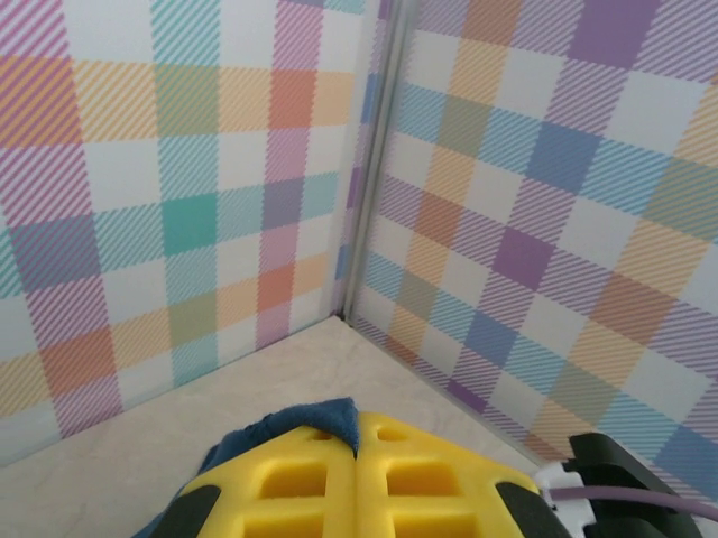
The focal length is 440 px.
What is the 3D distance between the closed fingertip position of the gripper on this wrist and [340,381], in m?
0.762

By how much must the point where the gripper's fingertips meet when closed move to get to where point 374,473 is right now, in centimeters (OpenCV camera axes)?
(0.2, -0.5, -2.7)

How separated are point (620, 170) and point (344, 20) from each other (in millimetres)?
470

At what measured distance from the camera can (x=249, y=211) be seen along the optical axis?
28.47 inches

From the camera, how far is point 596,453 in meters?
0.288

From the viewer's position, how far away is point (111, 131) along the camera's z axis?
0.514 m

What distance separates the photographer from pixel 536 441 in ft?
2.672

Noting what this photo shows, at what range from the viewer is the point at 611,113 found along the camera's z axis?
0.597 metres

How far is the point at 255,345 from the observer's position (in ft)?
2.907

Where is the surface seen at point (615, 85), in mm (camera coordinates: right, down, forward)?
(353, -248, 585)

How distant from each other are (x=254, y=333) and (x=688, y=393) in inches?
28.29

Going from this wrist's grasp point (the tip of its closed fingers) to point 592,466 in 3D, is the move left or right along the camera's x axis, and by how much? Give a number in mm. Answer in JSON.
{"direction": "right", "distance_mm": 154}

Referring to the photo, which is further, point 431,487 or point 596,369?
point 596,369

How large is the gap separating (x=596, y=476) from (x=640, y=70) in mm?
527

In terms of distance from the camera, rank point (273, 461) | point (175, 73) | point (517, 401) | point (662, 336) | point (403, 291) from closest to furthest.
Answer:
point (273, 461)
point (175, 73)
point (662, 336)
point (517, 401)
point (403, 291)

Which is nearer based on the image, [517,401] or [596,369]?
[596,369]

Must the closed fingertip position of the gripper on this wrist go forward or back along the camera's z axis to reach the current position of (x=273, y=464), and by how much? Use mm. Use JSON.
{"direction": "back", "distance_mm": 23}

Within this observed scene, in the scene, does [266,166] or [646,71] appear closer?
[646,71]

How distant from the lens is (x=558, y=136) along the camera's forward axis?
65.1 cm

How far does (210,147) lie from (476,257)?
487 millimetres

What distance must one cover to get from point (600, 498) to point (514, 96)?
0.583 metres

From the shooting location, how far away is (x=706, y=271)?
1.881 feet

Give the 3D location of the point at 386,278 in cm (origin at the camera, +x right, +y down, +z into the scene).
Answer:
(7.4, 1.8, 96.8)

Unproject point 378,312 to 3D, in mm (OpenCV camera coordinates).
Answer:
(60, 95, 1011)

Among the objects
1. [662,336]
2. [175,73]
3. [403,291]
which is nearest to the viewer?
[175,73]

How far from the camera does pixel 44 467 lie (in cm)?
59.9
